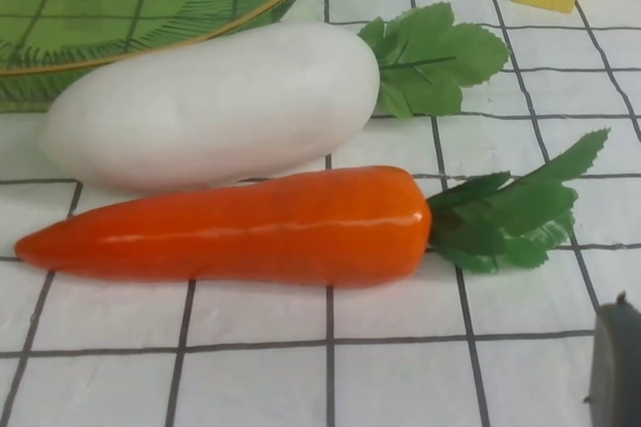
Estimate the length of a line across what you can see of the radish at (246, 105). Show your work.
Actual size: about 13.2 cm
Edge pixels: (45, 153), (378, 75)
Apparent size = sqrt((378 - 45)^2 + (153 - 75)^2) = 342 px
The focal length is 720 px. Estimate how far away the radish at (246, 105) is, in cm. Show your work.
Depth = focal length * actual size / apparent size = 720 * 13.2 / 342 = 27.8 cm
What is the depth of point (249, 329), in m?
0.255
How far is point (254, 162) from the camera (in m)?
0.287
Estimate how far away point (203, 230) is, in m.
0.249
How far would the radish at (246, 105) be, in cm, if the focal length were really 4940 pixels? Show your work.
Depth = focal length * actual size / apparent size = 4940 * 13.2 / 342 = 190.7 cm
